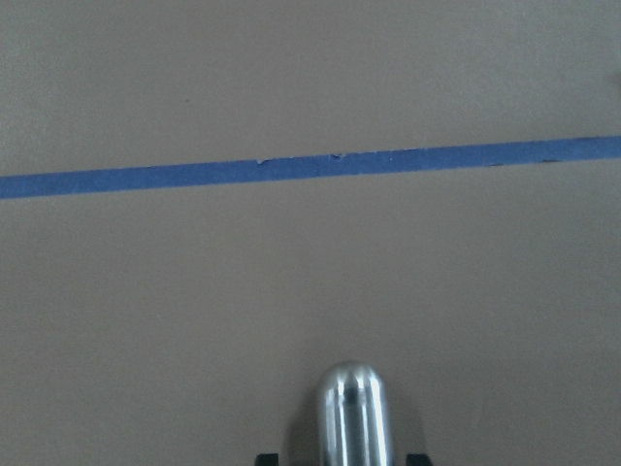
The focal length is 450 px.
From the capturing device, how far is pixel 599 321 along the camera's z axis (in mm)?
172

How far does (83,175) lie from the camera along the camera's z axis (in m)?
0.18

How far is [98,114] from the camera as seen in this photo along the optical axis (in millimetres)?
192

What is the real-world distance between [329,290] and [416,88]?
0.10 metres

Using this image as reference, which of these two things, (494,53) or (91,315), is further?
(494,53)

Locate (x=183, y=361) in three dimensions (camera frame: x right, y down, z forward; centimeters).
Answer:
(-4.7, 4.7, 16.7)

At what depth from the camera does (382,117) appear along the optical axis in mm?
192

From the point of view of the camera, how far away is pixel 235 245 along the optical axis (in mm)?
178

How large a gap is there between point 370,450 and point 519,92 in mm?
158

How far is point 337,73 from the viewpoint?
19.7 cm

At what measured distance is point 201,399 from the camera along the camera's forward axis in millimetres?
164

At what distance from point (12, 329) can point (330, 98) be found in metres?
0.16

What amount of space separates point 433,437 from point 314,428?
1.67 inches

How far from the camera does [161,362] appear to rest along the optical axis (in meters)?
0.17

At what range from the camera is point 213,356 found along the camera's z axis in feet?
0.55

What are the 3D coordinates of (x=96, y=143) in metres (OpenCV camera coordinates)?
(-0.090, -0.039, 0.189)

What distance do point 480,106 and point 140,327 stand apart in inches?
6.52

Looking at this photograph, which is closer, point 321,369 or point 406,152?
point 321,369

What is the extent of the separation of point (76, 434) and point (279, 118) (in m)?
0.14

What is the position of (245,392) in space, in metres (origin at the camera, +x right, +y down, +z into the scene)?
(-0.024, 0.057, 0.165)

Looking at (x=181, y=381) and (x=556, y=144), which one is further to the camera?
(x=556, y=144)
